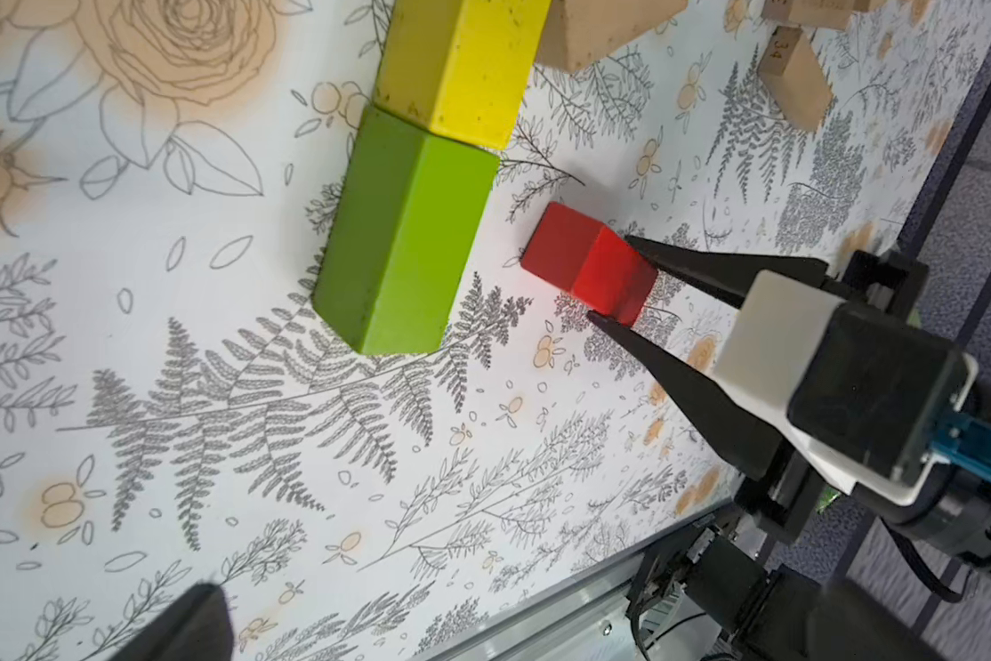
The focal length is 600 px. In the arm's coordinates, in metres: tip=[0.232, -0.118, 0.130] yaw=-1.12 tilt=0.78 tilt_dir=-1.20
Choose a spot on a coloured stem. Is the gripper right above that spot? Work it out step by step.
Coloured stem: pixel (471, 7)
Going straight down, the gripper lands at: (221, 309)
Offset right in the picture ≈ 0.065 m
Offset up in the picture ≈ 0.070 m
Picture right, in the arm's axes = (cos(yaw), sin(yaw)) = (cos(-1.12), sin(-1.12)) = (0.436, -0.900)
Picture up, in the arm's axes = (-sin(yaw), cos(yaw)) = (0.900, 0.436)
Move = offset right · picture right + offset up · picture up = 0.065 · (0.436, -0.900) + 0.070 · (0.900, 0.436) = (0.091, -0.028) m
New position = tip + move = (0.232, -0.118) + (0.091, -0.028) = (0.323, -0.146) m
Length of the move = √(0.091² + (-0.028)²) = 0.095 m
Lined up (within 0.02 m)? 0.095 ≥ 0.02, so no
